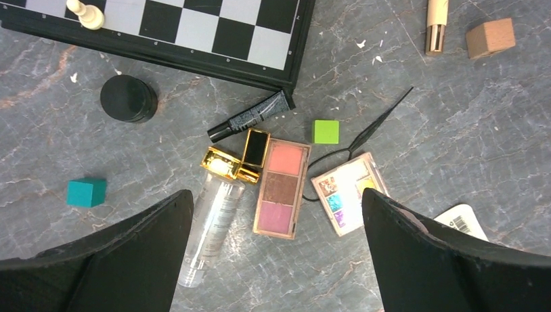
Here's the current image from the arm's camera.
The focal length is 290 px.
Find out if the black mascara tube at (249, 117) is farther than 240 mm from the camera Yes.
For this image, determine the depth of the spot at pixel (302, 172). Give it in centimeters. 31.8 cm.
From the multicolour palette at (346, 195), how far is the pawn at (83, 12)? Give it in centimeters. 30.7 cm.
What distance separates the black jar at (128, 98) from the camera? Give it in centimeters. 28.8 cm.
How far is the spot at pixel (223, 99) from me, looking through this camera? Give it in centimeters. 32.2 cm.
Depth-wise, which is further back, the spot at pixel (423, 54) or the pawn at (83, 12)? The spot at pixel (423, 54).
